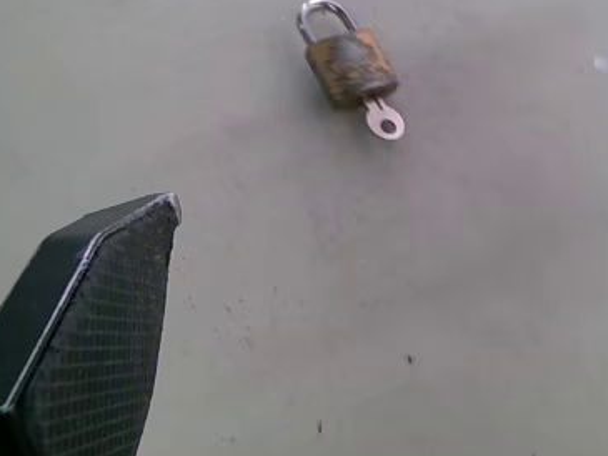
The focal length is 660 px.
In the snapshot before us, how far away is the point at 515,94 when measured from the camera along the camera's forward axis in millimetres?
223

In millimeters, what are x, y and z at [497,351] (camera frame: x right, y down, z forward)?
(54, 35, 184)

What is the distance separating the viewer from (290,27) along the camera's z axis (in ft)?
0.760

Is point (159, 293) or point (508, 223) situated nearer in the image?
point (159, 293)

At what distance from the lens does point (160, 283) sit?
98mm

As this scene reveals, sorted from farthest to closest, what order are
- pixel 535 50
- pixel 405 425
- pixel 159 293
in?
pixel 535 50
pixel 405 425
pixel 159 293

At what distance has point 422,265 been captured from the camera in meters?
0.199

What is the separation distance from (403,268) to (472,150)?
4.8cm

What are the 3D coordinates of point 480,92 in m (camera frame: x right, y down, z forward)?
(0.062, -0.047, 0.223)

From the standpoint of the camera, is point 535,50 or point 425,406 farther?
point 535,50

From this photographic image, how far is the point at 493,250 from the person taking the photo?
0.199 metres

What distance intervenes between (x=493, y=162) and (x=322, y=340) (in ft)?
0.267

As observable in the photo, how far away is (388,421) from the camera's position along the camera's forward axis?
0.179 metres

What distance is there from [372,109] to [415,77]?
0.024 m

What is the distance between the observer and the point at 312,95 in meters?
0.222

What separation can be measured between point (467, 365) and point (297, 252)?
0.195 feet

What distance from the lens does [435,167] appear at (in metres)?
0.212

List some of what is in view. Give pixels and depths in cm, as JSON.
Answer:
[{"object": "shackle", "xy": [318, 15], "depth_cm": 23.5}, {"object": "key", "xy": [387, 118], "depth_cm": 21.5}]
